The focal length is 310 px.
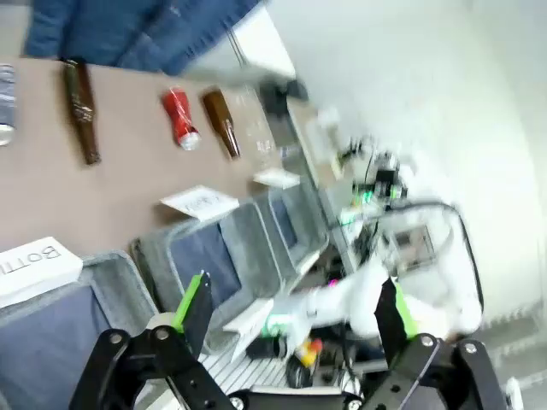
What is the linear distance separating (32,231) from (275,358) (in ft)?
2.473

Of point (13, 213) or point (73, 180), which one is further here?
point (73, 180)

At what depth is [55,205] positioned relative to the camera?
17.44 inches

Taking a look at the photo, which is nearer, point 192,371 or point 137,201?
point 192,371

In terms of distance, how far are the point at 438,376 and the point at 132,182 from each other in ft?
2.250

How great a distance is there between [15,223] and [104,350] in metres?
0.418

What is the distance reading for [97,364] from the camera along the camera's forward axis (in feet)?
0.275

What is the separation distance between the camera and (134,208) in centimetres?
63.5

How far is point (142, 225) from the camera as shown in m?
0.637

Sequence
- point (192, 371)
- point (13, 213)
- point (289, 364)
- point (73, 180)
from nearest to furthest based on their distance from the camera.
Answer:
point (192, 371) → point (13, 213) → point (73, 180) → point (289, 364)

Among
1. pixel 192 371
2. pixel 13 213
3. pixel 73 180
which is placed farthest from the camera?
pixel 73 180

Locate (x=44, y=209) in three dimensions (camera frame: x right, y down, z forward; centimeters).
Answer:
(-36.5, -0.3, 41.9)

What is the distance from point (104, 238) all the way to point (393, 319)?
0.540 m

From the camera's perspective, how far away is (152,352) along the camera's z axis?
9.6 centimetres

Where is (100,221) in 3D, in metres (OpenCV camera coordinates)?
(-0.315, 0.019, 0.531)

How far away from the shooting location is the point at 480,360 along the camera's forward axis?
3.15 inches

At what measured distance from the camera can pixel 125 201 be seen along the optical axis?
2.015 feet

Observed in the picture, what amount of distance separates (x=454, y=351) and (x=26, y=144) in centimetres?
60.2

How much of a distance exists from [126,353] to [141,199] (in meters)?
0.624

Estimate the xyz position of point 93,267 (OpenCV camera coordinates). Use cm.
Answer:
(-29.4, 9.5, 46.4)

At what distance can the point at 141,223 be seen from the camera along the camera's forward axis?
63.7 cm

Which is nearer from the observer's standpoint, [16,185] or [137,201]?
[16,185]

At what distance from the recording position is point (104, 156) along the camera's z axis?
0.599m
